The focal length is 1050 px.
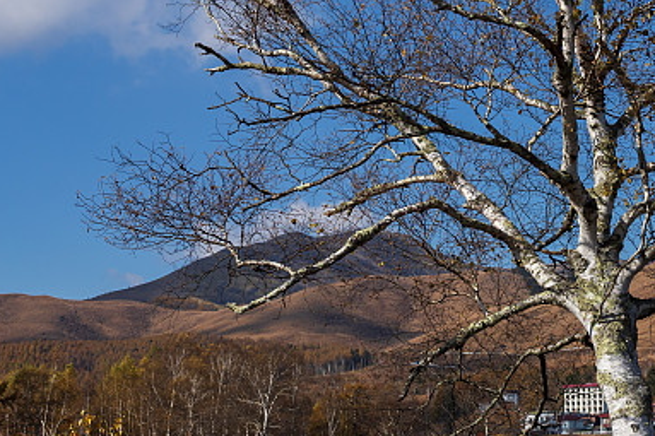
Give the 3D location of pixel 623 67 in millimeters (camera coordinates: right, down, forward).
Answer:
(2670, -1353, 9230)

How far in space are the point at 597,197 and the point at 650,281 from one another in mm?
4111

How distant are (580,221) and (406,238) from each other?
1.97m

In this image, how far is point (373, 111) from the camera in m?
9.44

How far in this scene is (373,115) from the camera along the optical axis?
376 inches

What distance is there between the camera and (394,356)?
11002mm

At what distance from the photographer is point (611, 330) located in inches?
341

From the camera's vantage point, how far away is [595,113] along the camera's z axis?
929cm

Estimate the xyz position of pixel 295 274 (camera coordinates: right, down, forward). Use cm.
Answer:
(-28, 49, 948)

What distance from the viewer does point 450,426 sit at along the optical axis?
11.8 meters

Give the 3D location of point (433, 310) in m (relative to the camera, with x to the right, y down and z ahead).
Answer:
(1.12, 0.97, 11.13)

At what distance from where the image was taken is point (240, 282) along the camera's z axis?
11194 mm

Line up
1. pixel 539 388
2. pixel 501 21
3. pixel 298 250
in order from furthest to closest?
pixel 539 388 → pixel 298 250 → pixel 501 21

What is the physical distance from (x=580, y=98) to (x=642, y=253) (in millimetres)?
1468

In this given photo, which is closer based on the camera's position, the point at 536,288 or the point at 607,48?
the point at 607,48

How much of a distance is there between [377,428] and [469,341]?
631cm

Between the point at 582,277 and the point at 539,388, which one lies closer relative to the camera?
the point at 582,277

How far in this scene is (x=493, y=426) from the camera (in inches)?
458

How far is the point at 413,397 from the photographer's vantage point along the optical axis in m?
13.3

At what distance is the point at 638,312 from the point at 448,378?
272 centimetres

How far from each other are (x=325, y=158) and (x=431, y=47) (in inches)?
58.4

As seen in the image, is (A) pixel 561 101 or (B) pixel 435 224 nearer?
(A) pixel 561 101

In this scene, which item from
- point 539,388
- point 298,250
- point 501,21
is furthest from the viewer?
point 539,388
